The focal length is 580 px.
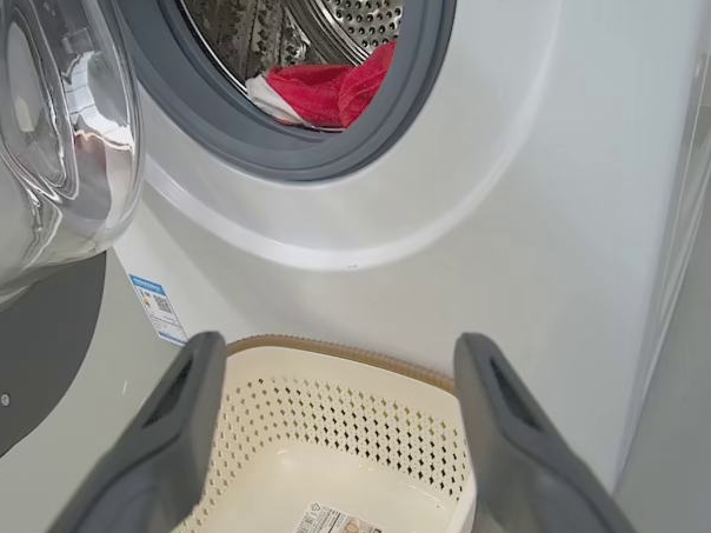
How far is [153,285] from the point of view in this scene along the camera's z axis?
0.678 meters

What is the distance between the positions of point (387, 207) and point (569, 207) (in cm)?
13.7

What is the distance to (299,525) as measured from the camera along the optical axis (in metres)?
0.528

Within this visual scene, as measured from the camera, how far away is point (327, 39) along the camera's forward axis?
2.006 ft

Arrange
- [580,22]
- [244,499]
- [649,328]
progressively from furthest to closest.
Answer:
[244,499], [649,328], [580,22]

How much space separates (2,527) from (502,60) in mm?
643

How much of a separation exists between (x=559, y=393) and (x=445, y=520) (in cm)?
16.7

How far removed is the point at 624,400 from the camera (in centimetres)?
40.2

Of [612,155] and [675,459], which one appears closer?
[612,155]

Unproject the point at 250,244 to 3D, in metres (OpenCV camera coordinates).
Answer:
(-0.098, -0.021, 0.531)

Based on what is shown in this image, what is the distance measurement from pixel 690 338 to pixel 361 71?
0.467 m

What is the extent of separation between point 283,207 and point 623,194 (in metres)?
0.273

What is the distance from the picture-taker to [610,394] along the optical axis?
1.327 ft

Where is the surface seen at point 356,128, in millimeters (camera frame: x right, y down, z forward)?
(0, -96, 404)

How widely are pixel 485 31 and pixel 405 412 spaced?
1.065 ft

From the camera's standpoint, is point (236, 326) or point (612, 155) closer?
point (612, 155)

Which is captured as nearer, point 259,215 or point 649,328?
point 649,328

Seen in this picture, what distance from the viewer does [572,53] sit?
0.288 metres

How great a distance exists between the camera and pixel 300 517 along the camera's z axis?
534 millimetres

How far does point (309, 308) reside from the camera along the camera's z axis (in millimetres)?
537

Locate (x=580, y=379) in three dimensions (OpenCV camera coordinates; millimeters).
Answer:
(155, 78, 411)

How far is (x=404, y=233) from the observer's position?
17.16 inches

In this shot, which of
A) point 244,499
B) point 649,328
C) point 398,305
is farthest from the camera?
point 244,499
